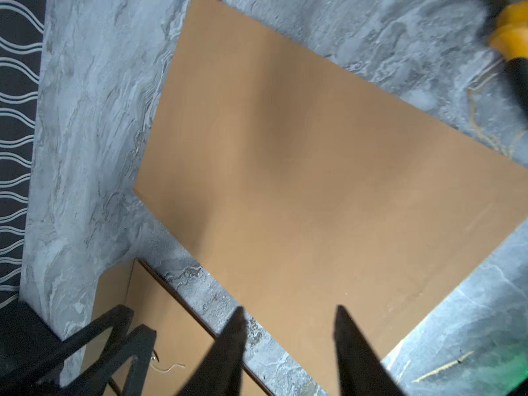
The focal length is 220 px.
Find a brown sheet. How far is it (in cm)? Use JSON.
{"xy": [324, 195], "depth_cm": 19.8}
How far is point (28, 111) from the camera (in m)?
0.413
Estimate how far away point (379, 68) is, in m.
0.169
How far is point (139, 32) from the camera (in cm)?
27.4
